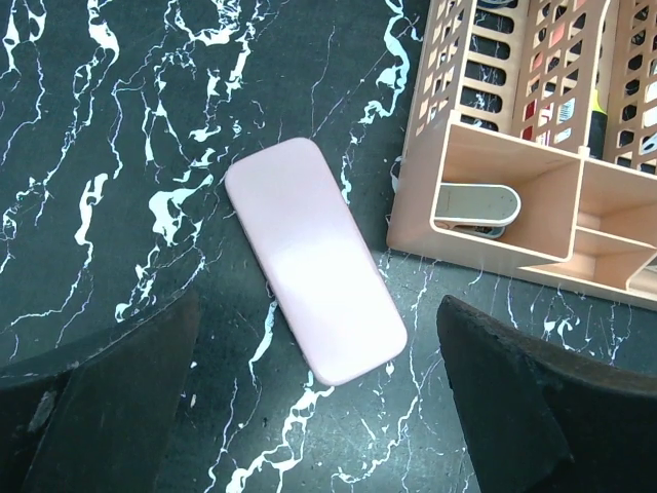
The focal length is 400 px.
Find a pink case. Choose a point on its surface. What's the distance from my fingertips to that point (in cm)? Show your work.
Where the fingertips would meet: at (316, 300), depth: about 14.9 cm
Pink case: at (339, 308), depth: about 26.1 cm
Forward = object depth - fingertip depth = 26.1 - 14.9 = 11.2 cm
Right of the fingertips: about 1.4 cm
Down from the fingertips: about 2.0 cm
Distance = sqrt(forward^2 + right^2 + down^2) = sqrt(11.2^2 + 1.4^2 + 2.0^2) = 11.5 cm
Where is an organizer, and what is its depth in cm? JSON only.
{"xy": [514, 79], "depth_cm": 32.2}
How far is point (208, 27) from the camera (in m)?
0.30
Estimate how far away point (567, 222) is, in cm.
22.8
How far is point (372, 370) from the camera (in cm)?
26.3
